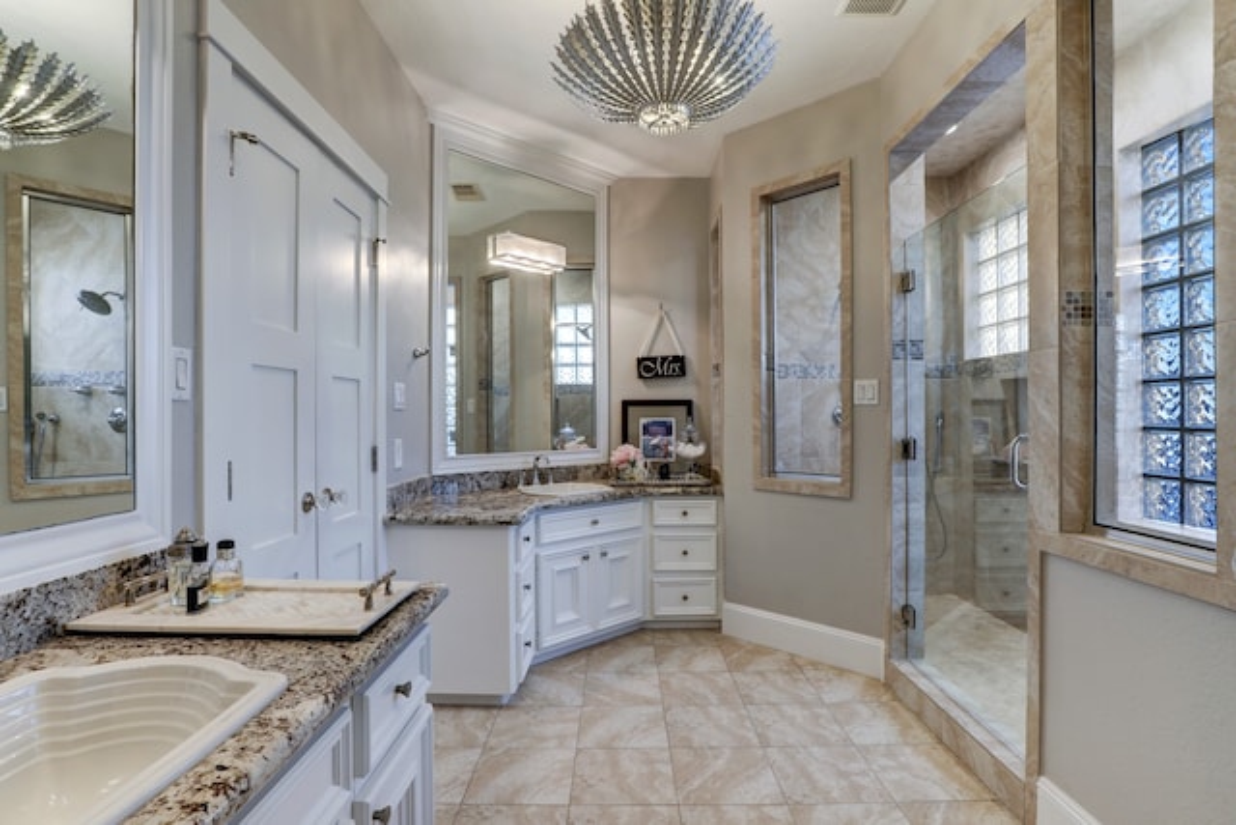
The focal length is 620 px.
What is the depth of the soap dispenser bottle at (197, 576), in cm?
112.4
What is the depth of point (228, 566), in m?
1.203
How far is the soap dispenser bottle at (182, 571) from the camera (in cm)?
112.8
